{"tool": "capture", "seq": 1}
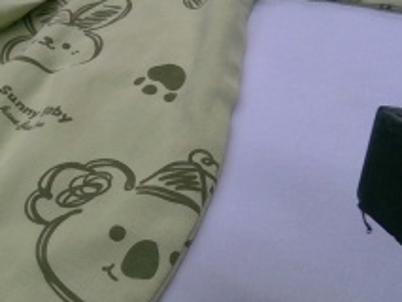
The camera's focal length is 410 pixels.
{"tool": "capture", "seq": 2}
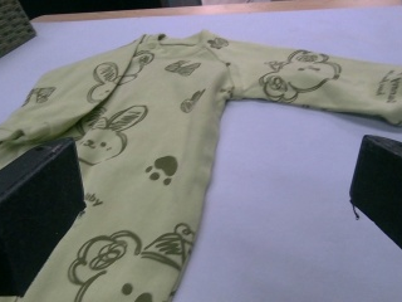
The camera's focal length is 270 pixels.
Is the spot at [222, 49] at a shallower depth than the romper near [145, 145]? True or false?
false
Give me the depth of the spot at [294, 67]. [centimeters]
26.2 centimeters
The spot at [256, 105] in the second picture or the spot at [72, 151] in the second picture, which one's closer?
the spot at [72, 151] in the second picture
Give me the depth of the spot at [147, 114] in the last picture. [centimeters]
26.5 centimeters
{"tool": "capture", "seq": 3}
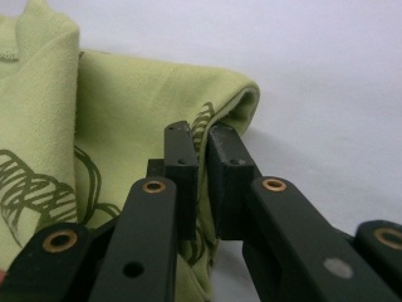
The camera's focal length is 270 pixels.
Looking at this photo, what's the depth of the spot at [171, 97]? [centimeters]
10.7 centimeters
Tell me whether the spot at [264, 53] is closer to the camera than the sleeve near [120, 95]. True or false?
false
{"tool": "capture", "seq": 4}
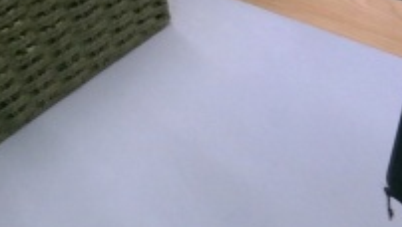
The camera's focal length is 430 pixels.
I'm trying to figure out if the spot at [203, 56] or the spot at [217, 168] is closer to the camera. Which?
the spot at [217, 168]
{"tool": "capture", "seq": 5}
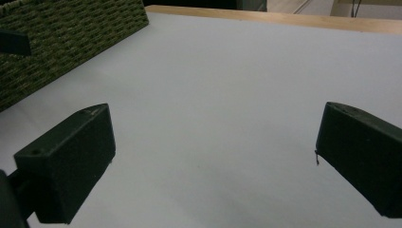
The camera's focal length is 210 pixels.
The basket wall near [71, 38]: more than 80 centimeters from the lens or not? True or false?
false
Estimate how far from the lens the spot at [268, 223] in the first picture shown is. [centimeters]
15.4 centimeters
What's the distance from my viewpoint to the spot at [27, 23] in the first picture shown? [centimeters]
25.0 centimeters
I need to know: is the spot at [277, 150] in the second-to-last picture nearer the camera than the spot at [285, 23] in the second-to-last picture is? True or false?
true
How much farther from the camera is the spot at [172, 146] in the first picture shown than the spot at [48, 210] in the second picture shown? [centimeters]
10.2 centimeters
